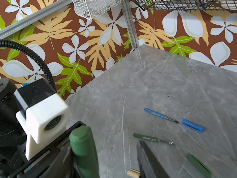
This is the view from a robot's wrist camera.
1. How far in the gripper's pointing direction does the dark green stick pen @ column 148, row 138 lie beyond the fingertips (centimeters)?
approximately 23.9 cm
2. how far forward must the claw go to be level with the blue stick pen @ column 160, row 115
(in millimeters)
approximately 299 mm
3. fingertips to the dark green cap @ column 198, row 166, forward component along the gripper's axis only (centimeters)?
approximately 14.3 cm
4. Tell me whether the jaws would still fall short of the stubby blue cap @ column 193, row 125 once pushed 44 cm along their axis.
no
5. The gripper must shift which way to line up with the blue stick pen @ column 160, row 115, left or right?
right
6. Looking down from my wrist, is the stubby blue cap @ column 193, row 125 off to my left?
no
